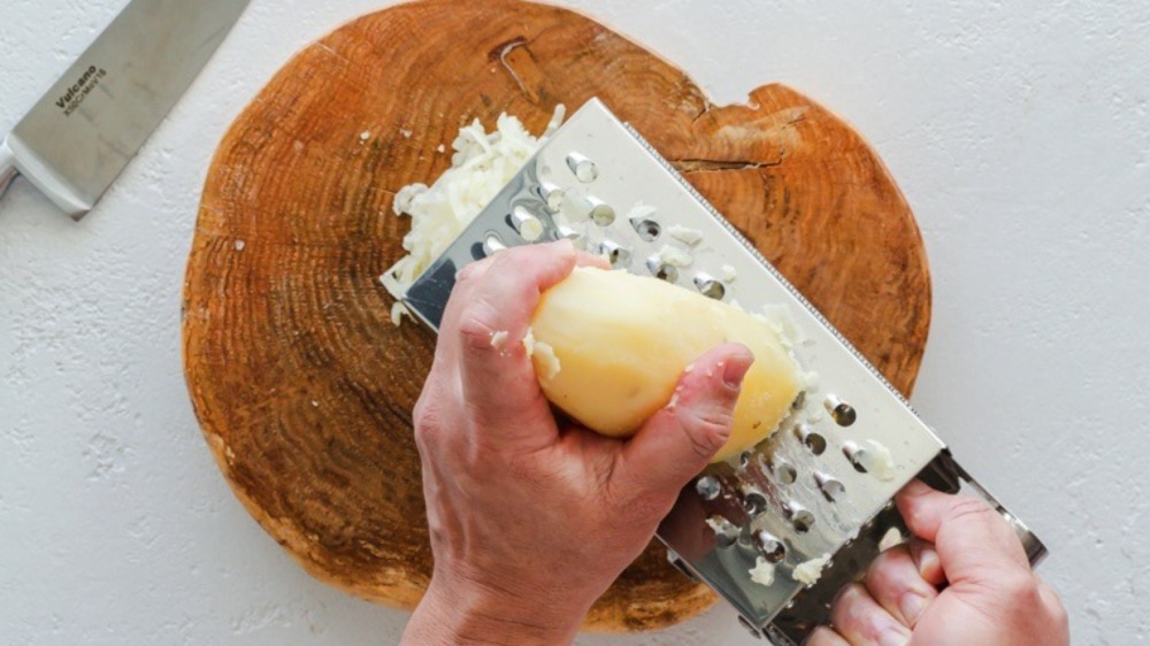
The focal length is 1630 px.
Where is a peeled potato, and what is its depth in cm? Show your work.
Position in the image: (651, 353)
Edges: (531, 328), (800, 385)
Apparent span = sqrt((800 - 531)**2 + (385 - 328)**2) = 275 px
True span ~ 9.0 cm
Distance from the camera = focal length * true span / apparent span = 1630 * 9.0 / 275 = 53.3 cm
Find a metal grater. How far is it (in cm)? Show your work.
Position in the image: (807, 448)
Edges: (541, 150), (867, 563)
Apparent span = sqrt((867 - 541)**2 + (563 - 150)**2) = 526 px
True span ~ 18.9 cm
Distance from the camera = focal length * true span / apparent span = 1630 * 18.9 / 526 = 58.6 cm
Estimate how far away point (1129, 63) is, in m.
0.70
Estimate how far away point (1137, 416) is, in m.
0.70
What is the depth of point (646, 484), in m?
0.53
